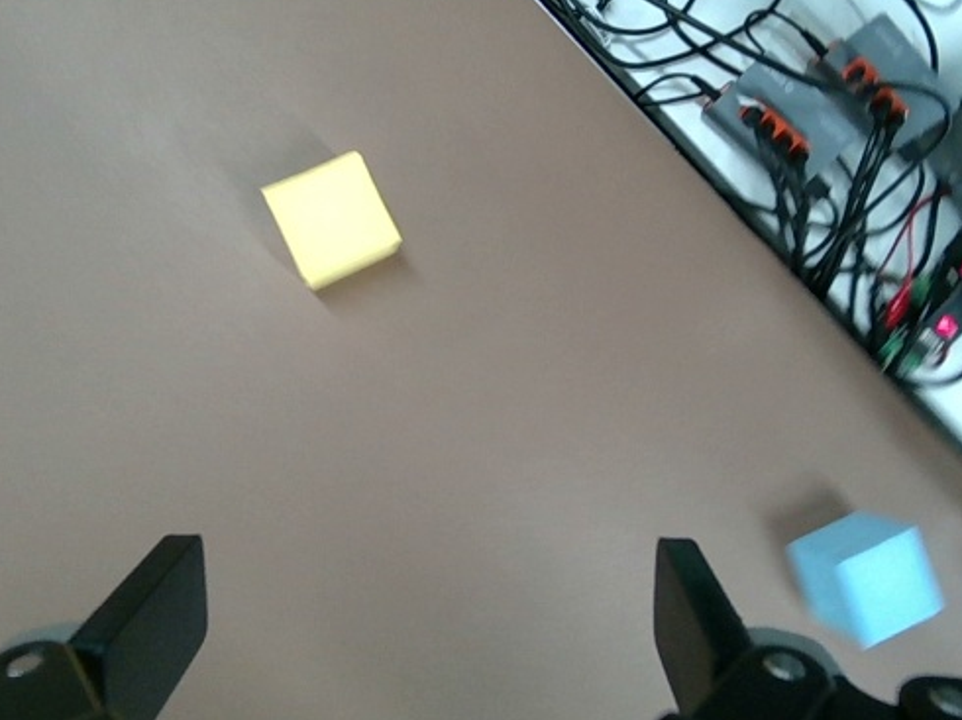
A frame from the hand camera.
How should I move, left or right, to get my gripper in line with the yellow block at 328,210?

The answer is left.

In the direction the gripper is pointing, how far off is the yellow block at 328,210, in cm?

Around 30.8 centimetres to go.

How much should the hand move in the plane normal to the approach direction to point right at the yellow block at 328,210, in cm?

It's 8.1 centimetres to the left and 8.6 centimetres up in the gripper's frame.

